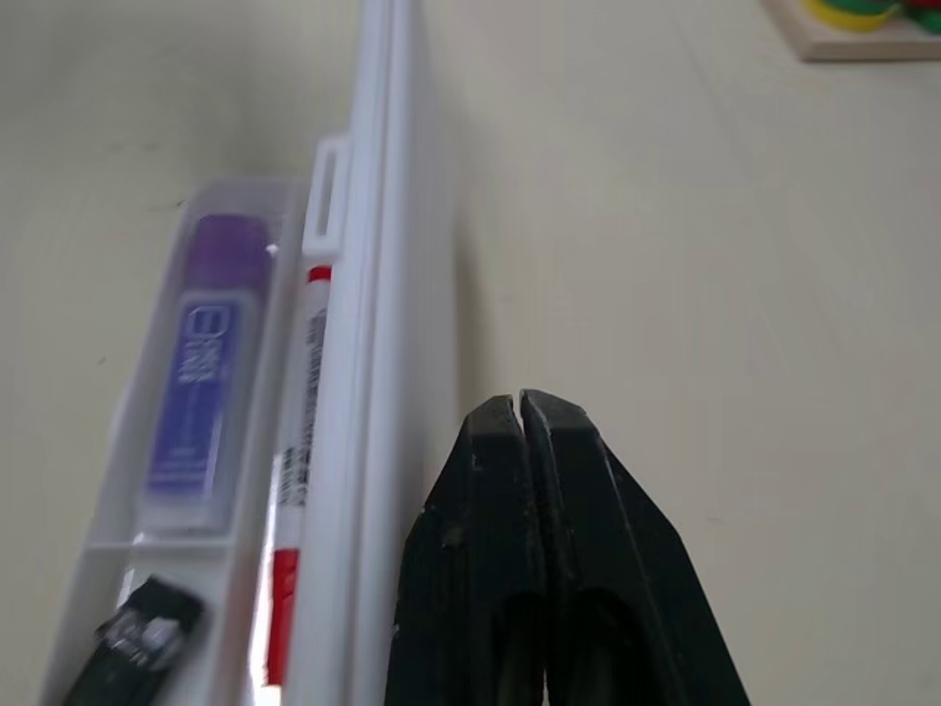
<question>What distance is the lid near (227, 258) from the camera at?
Options: 8.1 inches | 3.7 inches | 5.5 inches | 11.9 inches</question>
<answer>8.1 inches</answer>
<question>need width of the lid near (227, 258)
Options: 2.7 inches | 4.3 inches | 1.7 inches | 1.1 inches</question>
<answer>1.1 inches</answer>
